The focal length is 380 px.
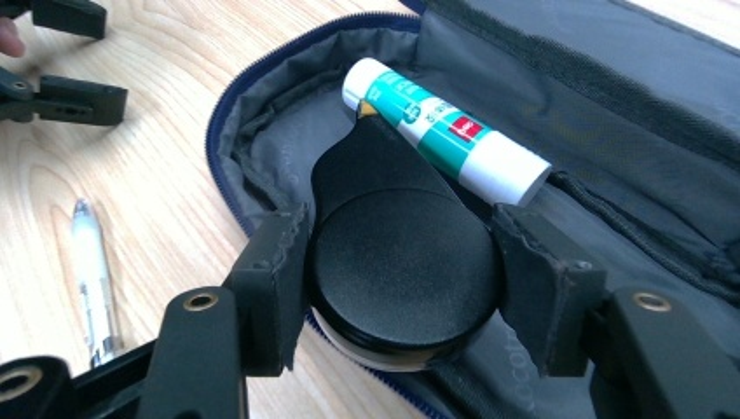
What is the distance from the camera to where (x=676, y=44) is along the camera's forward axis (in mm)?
158

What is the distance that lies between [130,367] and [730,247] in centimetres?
17.3

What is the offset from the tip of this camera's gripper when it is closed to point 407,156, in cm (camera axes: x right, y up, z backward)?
(0.3, 2.3, -0.3)

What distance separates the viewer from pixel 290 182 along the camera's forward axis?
16.7 centimetres

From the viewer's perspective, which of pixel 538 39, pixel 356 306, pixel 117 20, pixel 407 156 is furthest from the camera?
pixel 117 20

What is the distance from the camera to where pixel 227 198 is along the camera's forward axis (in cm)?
13.8

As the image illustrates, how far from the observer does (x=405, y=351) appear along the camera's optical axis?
0.077 m

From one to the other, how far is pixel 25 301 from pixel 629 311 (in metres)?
0.244

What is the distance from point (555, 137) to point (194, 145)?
0.184 metres

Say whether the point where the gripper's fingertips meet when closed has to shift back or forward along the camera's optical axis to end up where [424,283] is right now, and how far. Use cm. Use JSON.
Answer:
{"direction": "back", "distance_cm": 2.8}

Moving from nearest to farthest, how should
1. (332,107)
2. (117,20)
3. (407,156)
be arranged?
(407,156) < (332,107) < (117,20)

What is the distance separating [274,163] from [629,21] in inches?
6.81

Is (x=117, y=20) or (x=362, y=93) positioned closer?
(x=362, y=93)

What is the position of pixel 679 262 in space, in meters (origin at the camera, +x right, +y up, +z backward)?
(0.111, -0.019, -0.135)

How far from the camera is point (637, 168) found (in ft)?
0.441

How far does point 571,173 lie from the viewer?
155mm

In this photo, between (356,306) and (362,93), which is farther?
(362,93)

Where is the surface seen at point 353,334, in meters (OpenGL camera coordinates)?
(-0.003, -0.026, -0.079)

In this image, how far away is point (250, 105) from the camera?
168 mm

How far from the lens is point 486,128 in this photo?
148 mm

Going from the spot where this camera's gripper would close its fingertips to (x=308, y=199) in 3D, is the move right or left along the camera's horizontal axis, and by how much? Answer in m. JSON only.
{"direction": "left", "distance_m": 0.035}

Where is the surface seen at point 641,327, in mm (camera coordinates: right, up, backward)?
(43, -19, -59)

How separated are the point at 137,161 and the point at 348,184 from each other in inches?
6.61

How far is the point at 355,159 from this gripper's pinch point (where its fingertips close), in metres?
0.026

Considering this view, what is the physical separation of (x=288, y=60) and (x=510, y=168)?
10.7 centimetres

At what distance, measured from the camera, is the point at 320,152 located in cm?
17.9

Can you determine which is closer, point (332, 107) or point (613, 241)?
point (613, 241)
